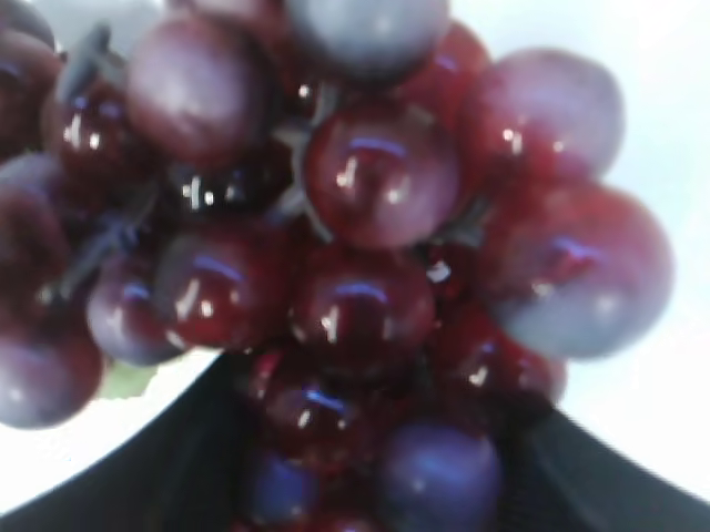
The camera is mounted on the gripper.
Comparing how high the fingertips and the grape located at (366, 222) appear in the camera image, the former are lower.
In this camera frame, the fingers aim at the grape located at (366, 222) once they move up.
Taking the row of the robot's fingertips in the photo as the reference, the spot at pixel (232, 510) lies below it.
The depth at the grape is 8.3 cm.
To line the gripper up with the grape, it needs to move 0.2 cm right.
